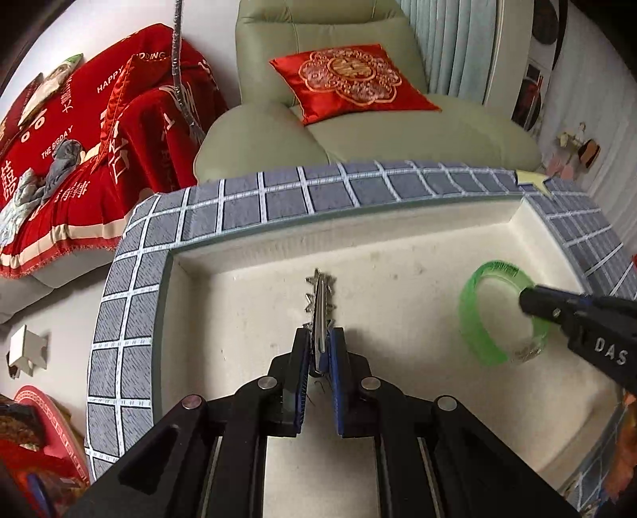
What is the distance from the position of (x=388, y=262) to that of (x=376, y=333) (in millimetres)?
51

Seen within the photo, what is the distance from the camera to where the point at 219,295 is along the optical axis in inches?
5.95

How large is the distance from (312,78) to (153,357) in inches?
29.46

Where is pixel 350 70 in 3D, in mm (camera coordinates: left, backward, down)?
(-86, -534, -588)

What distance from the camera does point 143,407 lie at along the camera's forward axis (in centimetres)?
10.6

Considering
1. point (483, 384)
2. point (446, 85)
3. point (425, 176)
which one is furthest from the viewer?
point (446, 85)

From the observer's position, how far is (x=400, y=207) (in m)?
0.15

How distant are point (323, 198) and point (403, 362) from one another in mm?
148

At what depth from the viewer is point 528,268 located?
15.7 cm

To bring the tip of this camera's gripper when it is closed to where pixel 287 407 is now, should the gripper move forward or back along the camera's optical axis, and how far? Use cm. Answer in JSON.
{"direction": "back", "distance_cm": 6.1}

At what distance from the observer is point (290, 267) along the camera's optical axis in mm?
161

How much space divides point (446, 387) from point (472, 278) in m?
0.07

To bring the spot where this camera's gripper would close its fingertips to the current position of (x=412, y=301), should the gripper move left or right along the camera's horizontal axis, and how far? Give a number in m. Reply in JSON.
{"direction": "right", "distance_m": 0.056}

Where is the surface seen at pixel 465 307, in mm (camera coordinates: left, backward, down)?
(-88, -130, 21)

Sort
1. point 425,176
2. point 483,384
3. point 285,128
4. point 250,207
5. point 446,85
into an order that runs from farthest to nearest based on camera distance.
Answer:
1. point 446,85
2. point 285,128
3. point 425,176
4. point 250,207
5. point 483,384

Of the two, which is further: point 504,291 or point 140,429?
point 504,291

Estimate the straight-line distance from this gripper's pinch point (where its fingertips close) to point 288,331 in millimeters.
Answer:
20

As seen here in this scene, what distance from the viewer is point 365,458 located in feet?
0.31

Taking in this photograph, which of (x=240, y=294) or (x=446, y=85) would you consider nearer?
(x=240, y=294)

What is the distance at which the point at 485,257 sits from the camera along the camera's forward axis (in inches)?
6.40

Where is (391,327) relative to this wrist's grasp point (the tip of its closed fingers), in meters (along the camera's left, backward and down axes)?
(-0.040, -0.005, -0.003)

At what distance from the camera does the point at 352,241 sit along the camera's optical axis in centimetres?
16.3

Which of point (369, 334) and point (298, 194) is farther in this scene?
point (298, 194)

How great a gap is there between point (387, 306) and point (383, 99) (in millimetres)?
651

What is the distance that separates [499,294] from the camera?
0.462 feet

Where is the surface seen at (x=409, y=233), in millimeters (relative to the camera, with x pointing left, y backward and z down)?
(-63, -168, -28)

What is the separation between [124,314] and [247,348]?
4.28 inches
